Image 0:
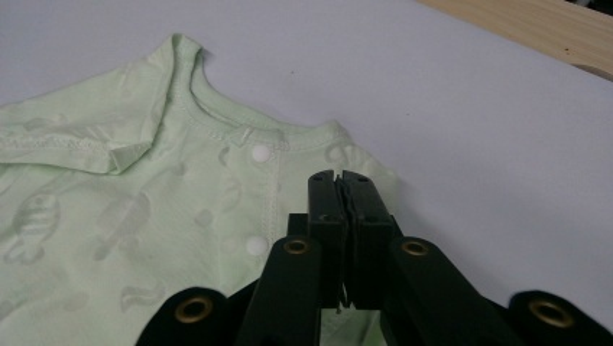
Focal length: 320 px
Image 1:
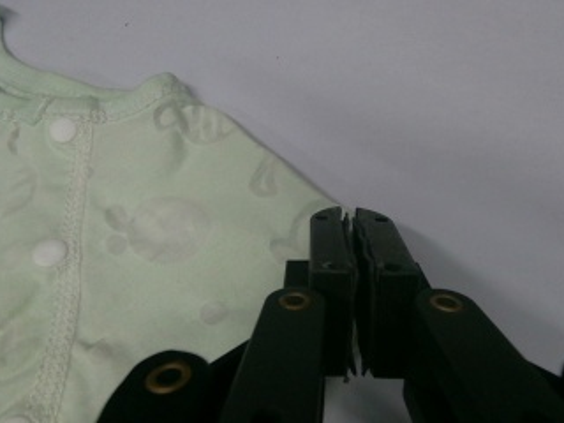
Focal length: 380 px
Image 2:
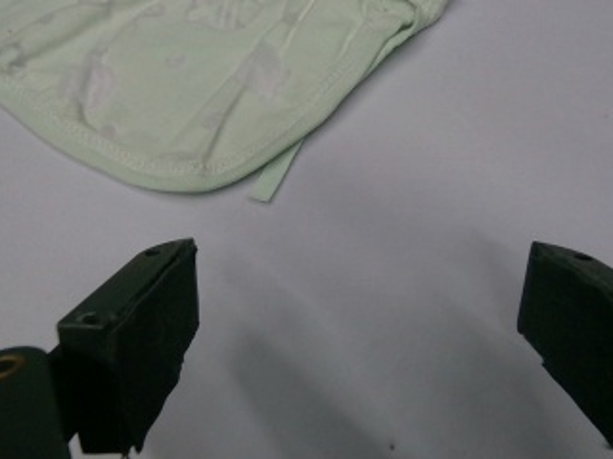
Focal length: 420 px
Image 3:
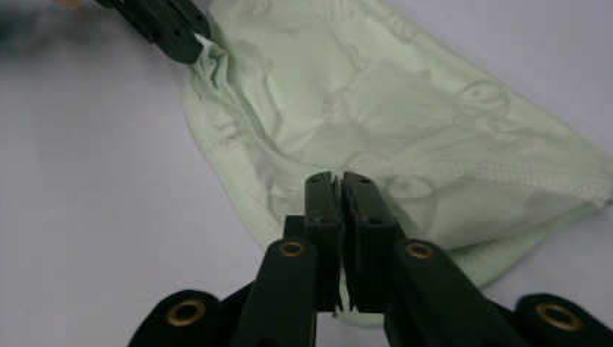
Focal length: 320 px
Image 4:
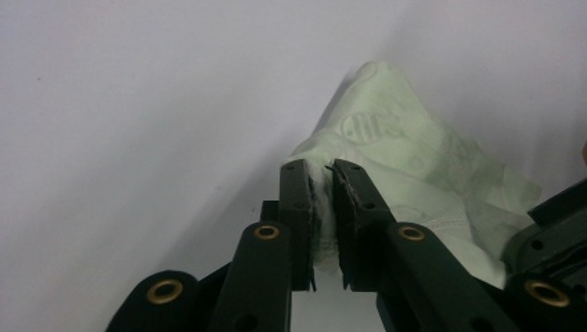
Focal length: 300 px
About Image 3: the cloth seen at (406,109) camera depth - 5 inches
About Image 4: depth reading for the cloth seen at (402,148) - 6 inches
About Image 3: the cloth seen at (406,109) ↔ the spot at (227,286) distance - 4 inches
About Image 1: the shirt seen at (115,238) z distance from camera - 5 inches
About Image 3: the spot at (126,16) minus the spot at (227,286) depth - 1 inch
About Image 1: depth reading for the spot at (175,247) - 5 inches
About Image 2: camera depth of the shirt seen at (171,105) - 6 inches
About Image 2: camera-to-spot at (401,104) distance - 6 inches
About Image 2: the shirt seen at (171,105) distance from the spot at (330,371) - 4 inches
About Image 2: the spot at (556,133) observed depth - 6 inches
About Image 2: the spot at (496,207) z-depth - 5 inches
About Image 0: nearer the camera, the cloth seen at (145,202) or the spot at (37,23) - the cloth seen at (145,202)
